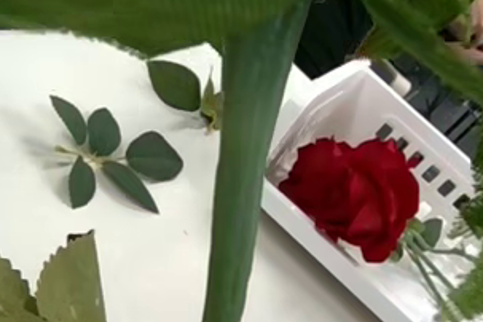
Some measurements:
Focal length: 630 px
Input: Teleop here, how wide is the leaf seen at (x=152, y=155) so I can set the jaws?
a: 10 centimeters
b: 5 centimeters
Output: b: 5 centimeters
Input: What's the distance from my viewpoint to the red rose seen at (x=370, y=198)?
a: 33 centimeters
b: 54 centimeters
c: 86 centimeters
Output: b: 54 centimeters
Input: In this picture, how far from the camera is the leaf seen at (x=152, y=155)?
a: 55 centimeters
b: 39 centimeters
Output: a: 55 centimeters
